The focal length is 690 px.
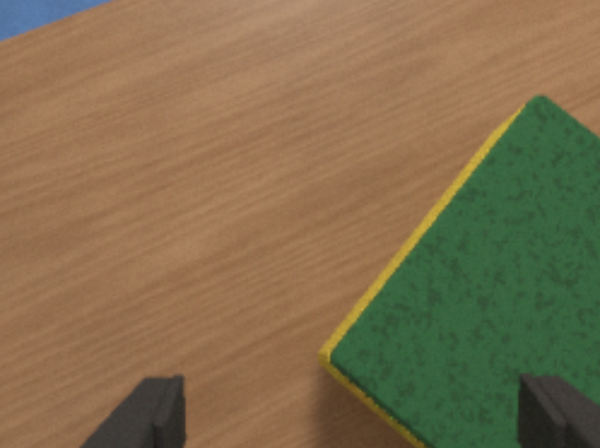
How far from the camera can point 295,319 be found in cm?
19.9

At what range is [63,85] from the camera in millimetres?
205

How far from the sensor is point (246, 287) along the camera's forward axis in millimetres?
199

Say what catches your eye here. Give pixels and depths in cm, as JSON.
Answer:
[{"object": "sponge", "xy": [516, 297], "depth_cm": 17.3}]

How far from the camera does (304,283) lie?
201 mm

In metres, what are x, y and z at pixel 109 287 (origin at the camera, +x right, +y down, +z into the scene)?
(-0.054, 0.018, 0.196)

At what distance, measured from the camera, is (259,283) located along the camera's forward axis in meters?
0.200

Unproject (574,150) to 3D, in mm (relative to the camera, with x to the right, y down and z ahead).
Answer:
(72, -20, 182)

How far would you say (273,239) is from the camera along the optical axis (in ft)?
0.665

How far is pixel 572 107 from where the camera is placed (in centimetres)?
21.9

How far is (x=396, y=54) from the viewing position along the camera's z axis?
217 millimetres
